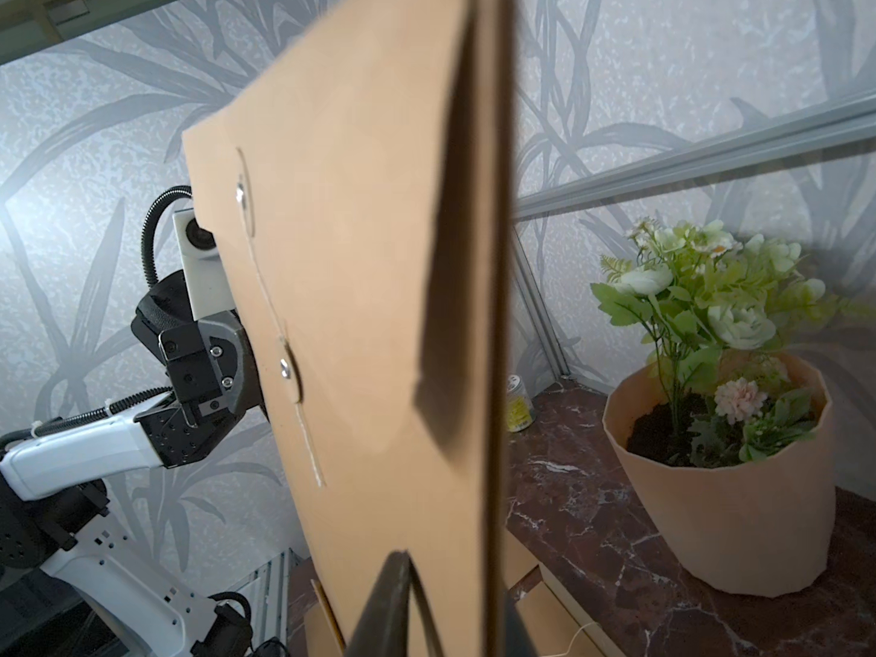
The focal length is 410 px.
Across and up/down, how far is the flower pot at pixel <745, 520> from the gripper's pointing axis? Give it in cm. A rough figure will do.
right: 28 cm, down: 21 cm
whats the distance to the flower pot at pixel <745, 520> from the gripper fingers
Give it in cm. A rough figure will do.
40 cm
